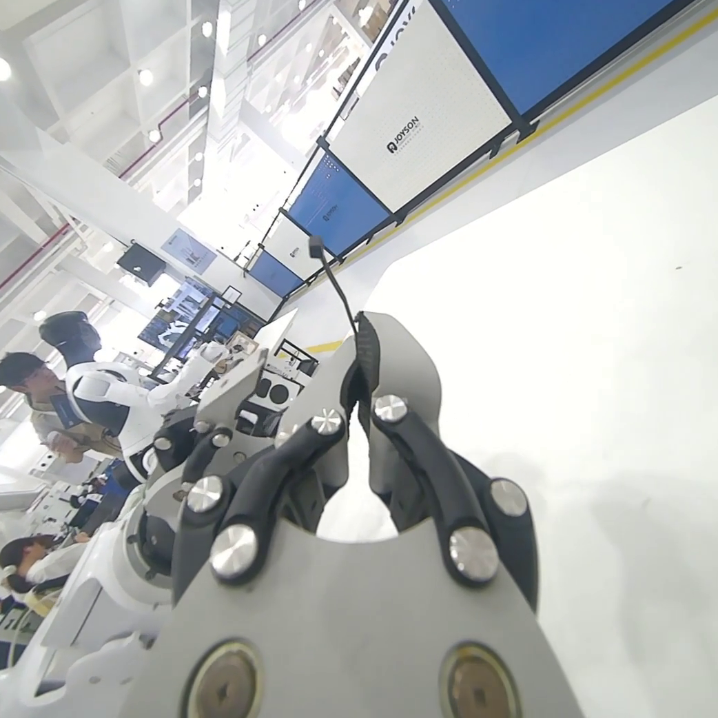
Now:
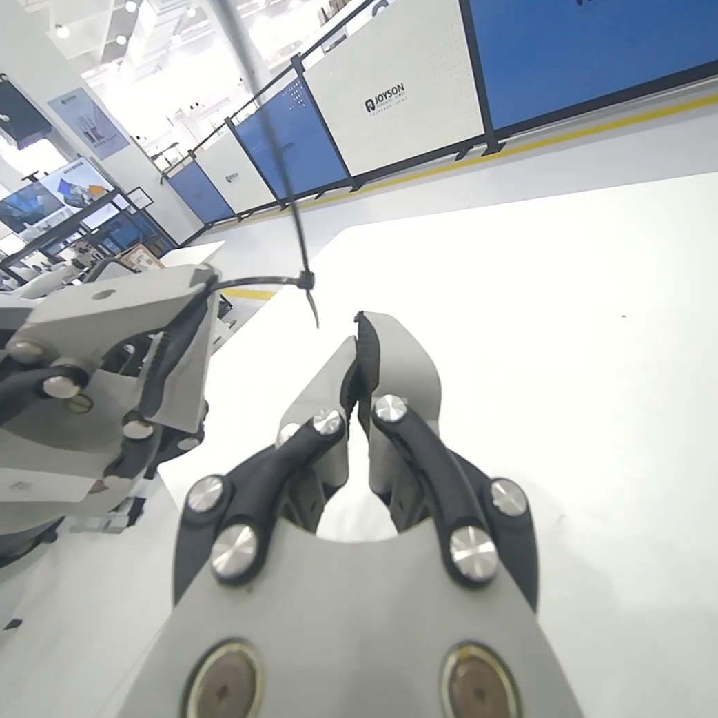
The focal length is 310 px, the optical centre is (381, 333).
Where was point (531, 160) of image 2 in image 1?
[569, 128]
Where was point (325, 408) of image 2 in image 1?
moved
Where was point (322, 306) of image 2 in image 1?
hidden
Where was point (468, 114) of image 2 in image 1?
[486, 114]
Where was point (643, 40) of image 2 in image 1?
out of view
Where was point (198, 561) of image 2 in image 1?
on the gripper
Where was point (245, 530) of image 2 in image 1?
on the gripper
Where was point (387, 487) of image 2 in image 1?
on the gripper
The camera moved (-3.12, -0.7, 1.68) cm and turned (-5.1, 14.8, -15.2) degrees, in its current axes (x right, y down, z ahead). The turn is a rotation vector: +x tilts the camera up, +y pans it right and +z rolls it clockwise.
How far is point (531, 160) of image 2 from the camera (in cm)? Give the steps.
In image 1: (569, 128)
Lens distortion: small
Corrected for the turn = (569, 128) rotated by (5.1, -14.8, 15.2) degrees = (525, 160)
Shift in x = 525 - 531 = -6 px, too small to triangulate
Depth ≈ 182.7 cm
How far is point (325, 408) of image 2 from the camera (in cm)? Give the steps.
In image 1: it moved, so can't triangulate
Depth ≈ 8.9 cm
